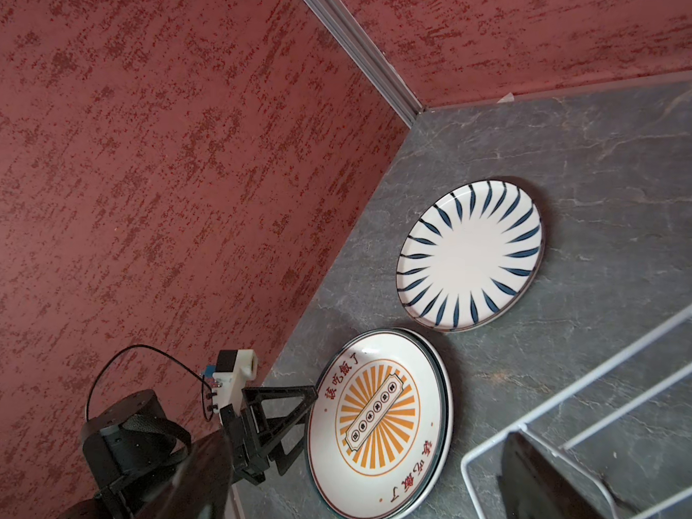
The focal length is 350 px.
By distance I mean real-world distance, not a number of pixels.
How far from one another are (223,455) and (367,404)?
364 millimetres

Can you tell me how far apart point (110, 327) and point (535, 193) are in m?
0.650

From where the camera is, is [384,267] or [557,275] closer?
[557,275]

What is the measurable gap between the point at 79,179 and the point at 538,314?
618 millimetres

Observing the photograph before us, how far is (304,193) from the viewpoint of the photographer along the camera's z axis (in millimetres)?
677

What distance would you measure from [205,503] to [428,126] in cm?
66.8

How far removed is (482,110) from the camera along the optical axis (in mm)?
560

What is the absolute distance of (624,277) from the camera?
0.308 m

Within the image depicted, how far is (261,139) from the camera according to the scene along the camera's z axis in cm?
61.7

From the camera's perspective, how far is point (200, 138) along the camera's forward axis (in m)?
0.571

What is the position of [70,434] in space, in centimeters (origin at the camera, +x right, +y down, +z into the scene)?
(-43.9, 26.2, 57.7)

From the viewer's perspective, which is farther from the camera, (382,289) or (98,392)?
(98,392)

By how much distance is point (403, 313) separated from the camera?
1.588 ft

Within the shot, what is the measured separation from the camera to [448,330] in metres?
0.399

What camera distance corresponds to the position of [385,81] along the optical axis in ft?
2.249

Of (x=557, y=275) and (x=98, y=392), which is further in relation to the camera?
(x=98, y=392)

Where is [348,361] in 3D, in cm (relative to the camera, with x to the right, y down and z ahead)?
(0.5, 13.2, 48.1)

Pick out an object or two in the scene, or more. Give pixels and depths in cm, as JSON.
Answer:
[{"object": "sunburst plate", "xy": [380, 422], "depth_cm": 41.0}]
